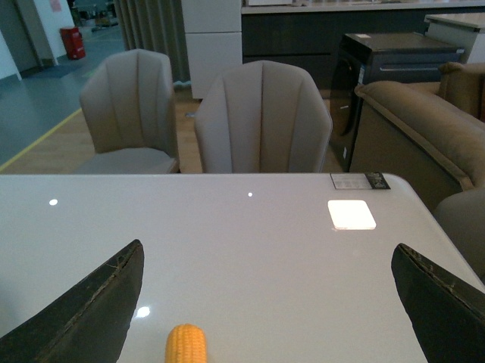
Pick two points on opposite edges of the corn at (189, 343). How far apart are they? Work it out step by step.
True size ≈ 4.8 cm
Edge pixels: (166, 343), (205, 343)
Size in pixels = 205 - 166 = 39 px
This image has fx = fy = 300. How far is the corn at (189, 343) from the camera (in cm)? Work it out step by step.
Distance from the camera = focal length * true size / size in pixels = 300 * 4.8 / 39 = 36.9 cm
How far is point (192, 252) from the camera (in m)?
0.589
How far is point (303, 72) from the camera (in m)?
0.994
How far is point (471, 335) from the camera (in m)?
0.070
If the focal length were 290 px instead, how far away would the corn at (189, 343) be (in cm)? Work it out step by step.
Distance from the camera = focal length * true size / size in pixels = 290 * 4.8 / 39 = 35.7 cm
